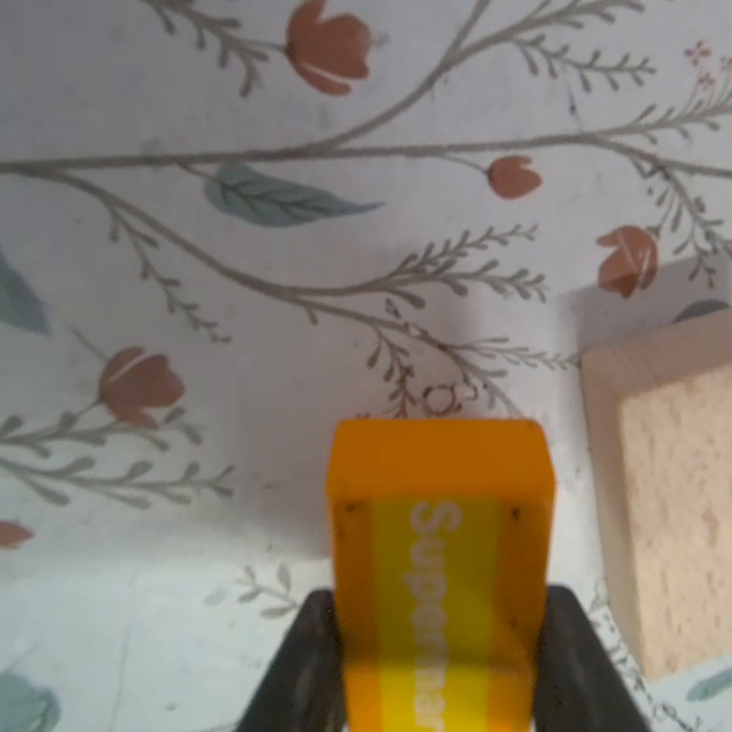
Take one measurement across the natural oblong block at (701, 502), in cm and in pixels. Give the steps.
Real size: about 6.1 cm
Endpoints: (679, 322), (721, 657)
Size in pixels = sqrt((721 - 679)^2 + (657 - 322)^2) = 338 px
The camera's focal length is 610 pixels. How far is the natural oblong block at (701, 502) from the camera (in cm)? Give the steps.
Depth = focal length * real size / size in pixels = 610 * 6.1 / 338 = 11.0 cm
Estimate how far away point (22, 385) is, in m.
0.087
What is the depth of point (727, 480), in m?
0.101
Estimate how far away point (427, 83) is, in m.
0.085
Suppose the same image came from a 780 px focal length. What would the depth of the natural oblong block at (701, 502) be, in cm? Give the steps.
Depth = focal length * real size / size in pixels = 780 * 6.1 / 338 = 14.1 cm
